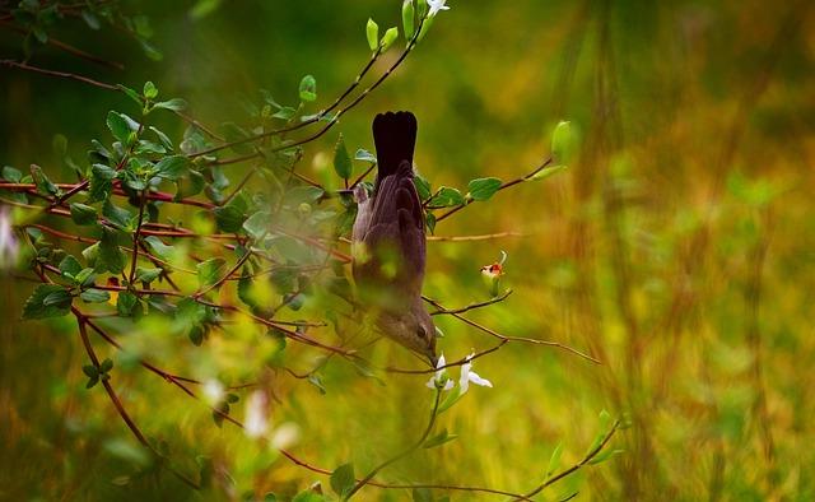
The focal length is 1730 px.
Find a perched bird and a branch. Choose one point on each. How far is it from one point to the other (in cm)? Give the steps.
Perched bird: at (392, 240), depth: about 89.2 cm
Branch: at (512, 338), depth: about 95.7 cm
Difference in the image plane: about 8.5 cm
Depth difference = 95.7 - 89.2 = 6.5 cm
Distance = sqrt(difference in the image plane^2 + depth difference^2) = sqrt(8.5^2 + 6.5^2) = 10.7 cm
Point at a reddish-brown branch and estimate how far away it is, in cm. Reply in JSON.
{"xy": [499, 189], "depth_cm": 94.1}
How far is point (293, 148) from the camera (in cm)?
98.3
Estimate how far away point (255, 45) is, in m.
1.033
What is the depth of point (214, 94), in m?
0.998
